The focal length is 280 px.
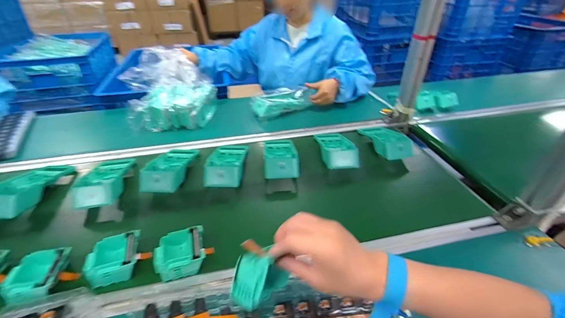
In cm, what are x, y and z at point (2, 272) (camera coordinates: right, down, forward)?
(-47.4, 19.2, 47.2)

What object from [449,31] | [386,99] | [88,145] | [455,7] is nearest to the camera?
[88,145]

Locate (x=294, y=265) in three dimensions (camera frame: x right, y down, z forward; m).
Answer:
(0.014, 0.124, 0.327)

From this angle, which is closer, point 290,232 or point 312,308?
point 290,232

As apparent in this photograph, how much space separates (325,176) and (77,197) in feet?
1.82

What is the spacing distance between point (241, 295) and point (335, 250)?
0.420ft

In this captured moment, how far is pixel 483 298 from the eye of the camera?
28.4 centimetres

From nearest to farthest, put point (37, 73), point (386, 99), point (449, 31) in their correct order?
point (386, 99), point (37, 73), point (449, 31)

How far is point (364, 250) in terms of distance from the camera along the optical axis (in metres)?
0.33

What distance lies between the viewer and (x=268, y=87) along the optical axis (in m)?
1.35

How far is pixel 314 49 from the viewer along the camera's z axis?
3.767 ft

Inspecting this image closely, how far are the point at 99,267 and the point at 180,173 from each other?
0.25 m

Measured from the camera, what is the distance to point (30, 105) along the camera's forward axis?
5.033 feet

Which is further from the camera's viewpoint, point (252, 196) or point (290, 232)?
point (252, 196)

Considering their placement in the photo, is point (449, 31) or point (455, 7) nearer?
point (455, 7)

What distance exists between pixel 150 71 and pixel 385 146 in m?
0.91

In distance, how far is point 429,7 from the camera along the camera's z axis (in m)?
0.79

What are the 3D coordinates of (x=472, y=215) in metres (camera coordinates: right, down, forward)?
(0.446, 0.132, 0.655)

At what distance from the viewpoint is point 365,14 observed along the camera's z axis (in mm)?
2014

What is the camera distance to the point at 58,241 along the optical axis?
0.54 m

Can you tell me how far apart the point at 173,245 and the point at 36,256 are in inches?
8.58

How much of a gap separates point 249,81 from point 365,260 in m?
1.19

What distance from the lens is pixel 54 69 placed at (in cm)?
155.6
